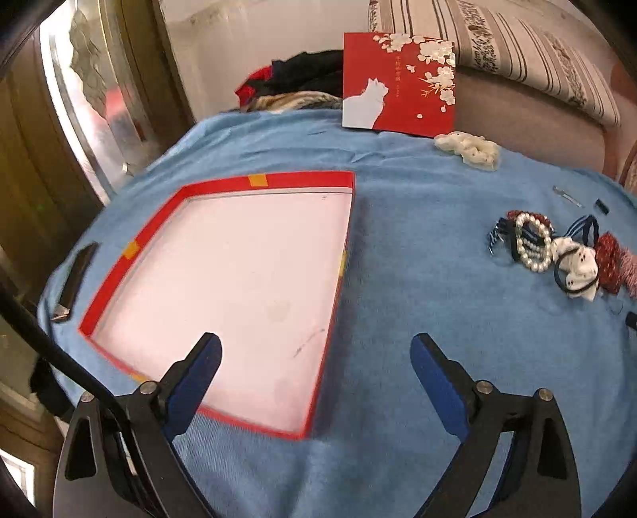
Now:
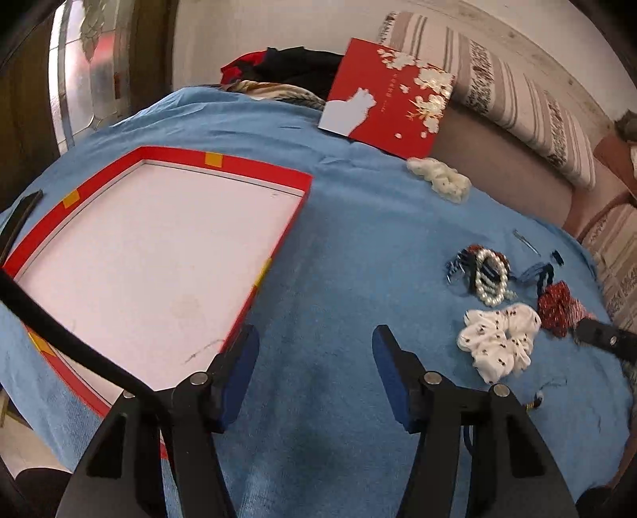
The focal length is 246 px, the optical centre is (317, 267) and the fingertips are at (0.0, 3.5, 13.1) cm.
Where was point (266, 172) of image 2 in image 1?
[310, 179]
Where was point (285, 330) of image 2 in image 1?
[365, 320]
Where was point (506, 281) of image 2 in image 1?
[550, 243]
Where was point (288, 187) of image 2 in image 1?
[336, 187]
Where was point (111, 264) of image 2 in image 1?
[190, 294]
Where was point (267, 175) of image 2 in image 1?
[313, 181]
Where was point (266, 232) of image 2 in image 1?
[329, 231]
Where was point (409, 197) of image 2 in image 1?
[444, 175]
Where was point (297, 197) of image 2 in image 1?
[348, 194]
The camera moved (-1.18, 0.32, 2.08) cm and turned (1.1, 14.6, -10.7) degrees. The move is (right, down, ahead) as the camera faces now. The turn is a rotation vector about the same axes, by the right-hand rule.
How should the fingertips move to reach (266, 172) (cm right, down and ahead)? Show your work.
In image 1: (310, 179)
Lens distortion: too large to triangulate
Estimated depth ≈ 25.1 cm
Right of the camera ≈ -5.6 cm
Down from the camera ≈ -10.4 cm
Offset = (right, down, depth) - fingertips = (-5.6, -10.4, 25.1) - (0.0, 3.5, 13.1) = (-5.6, -13.9, 12.0) cm
Between the fingers? no
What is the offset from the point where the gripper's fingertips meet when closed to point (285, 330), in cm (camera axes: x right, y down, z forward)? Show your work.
In image 1: (365, 320)
Lens distortion: small
With the camera's turn undone = (365, 320) rotated by (-1.1, -14.6, 10.7) degrees = (291, 326)
Shift in x = 291 - 285 = 6 px, too small to triangulate
Estimated depth ≈ 16.2 cm
Right of the camera ≈ -2.1 cm
Down from the camera ≈ 4.3 cm
Offset = (right, down, depth) - fingertips = (-2.1, 4.3, 16.2) - (0.0, 3.5, 13.1) = (-2.1, 0.8, 3.1) cm
Between the fingers? no
